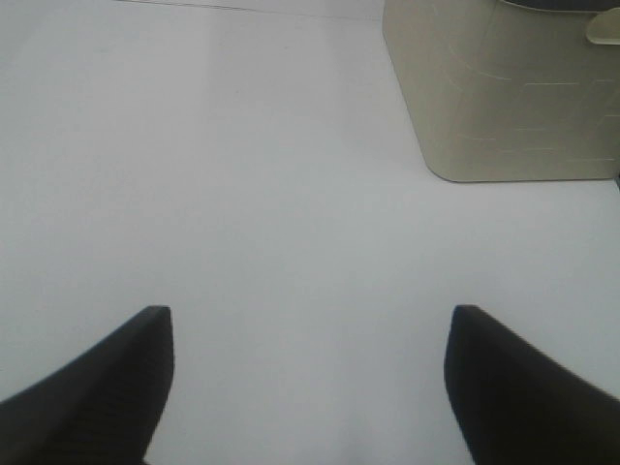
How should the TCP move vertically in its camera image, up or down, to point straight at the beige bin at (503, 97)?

up

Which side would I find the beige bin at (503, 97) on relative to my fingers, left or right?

right

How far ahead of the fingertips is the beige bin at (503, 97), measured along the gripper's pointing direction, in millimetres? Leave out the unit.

295

